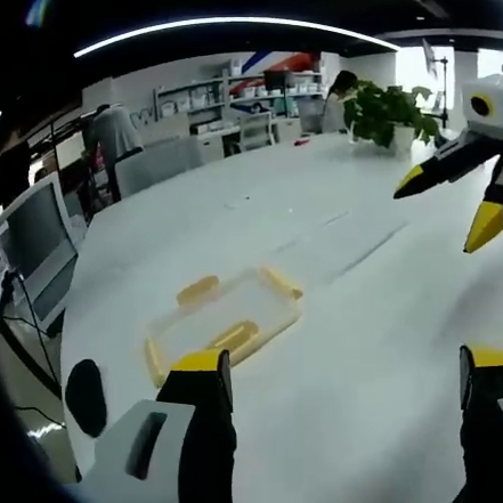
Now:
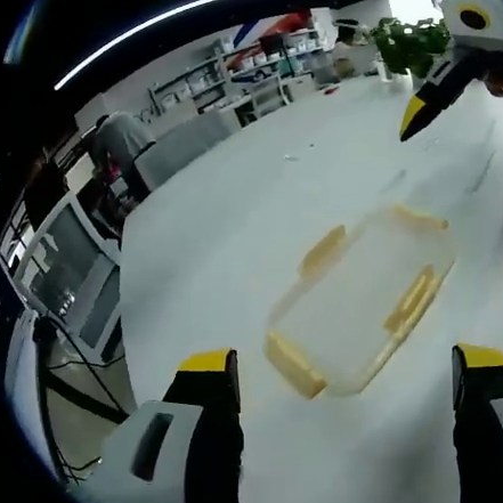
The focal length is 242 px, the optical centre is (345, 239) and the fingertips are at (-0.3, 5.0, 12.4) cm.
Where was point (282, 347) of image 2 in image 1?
[151, 350]
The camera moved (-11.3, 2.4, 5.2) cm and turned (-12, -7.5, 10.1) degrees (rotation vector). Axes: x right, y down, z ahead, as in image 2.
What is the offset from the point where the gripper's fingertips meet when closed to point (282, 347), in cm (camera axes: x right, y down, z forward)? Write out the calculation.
In image 1: (151, 350)
Lens distortion: too large to triangulate
Depth by eye ≈ 18.1 cm
Right of the camera ≈ -5.2 cm
Down from the camera ≈ 8.9 cm
Offset = (right, down, depth) - fingertips = (-5.2, 8.9, 18.1) - (-0.3, 5.0, 12.4) = (-4.9, 3.9, 5.7) cm
Between the fingers? no
